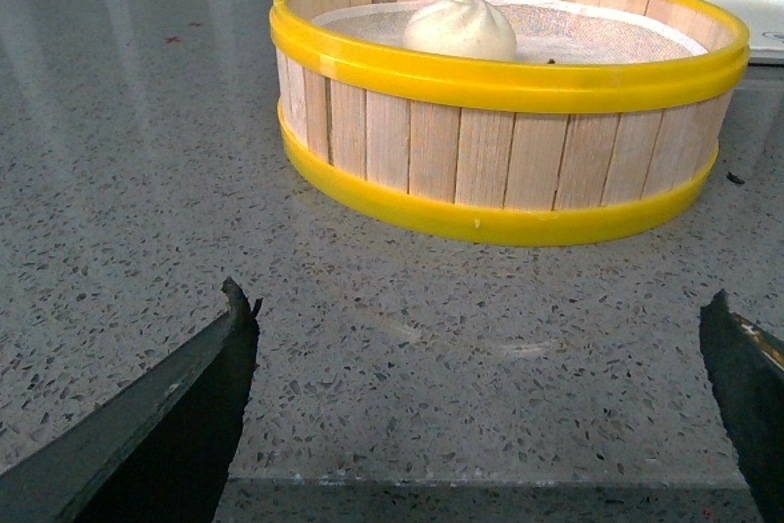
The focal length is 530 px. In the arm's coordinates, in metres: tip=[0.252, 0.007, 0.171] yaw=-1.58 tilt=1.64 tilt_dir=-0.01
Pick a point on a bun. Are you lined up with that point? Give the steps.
Bun: pixel (459, 27)
Spot straight below the gripper: (459, 477)
Offset right in the image ≈ 0.006 m
Offset up in the image ≈ 0.181 m
Image right, in the arm's axes = (cos(yaw), sin(yaw)) = (cos(-1.58), sin(-1.58)) = (-0.009, -1.000)
Image up, in the arm's axes = (-sin(yaw), cos(yaw)) = (1.000, -0.009)
Move = offset right · image right + offset up · image up = 0.006 · (-0.009, -1.000) + 0.181 · (1.000, -0.009) = (0.181, -0.008) m
New position = tip + move = (0.252, 0.007) + (0.181, -0.008) = (0.433, -0.001) m
Distance to move = √(0.181² + (-0.008)²) = 0.181 m
Lined up (within 0.02 m)? 0.181 ≥ 0.02, so no
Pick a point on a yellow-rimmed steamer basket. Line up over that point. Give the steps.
Yellow-rimmed steamer basket: pixel (506, 155)
Spot straight below the gripper: (459, 477)
Offset right in the image ≈ 0.018 m
Offset up in the image ≈ 0.086 m
Image right, in the arm's axes = (cos(yaw), sin(yaw)) = (cos(-1.58), sin(-1.58)) = (-0.009, -1.000)
Image up, in the arm's axes = (-sin(yaw), cos(yaw)) = (1.000, -0.009)
Move = offset right · image right + offset up · image up = 0.018 · (-0.009, -1.000) + 0.086 · (1.000, -0.009) = (0.086, -0.019) m
New position = tip + move = (0.252, 0.007) + (0.086, -0.019) = (0.338, -0.012) m
Distance to move = √(0.086² + (-0.019)²) = 0.088 m
Lined up before the move (within 0.02 m)? 0.088 ≥ 0.02, so no
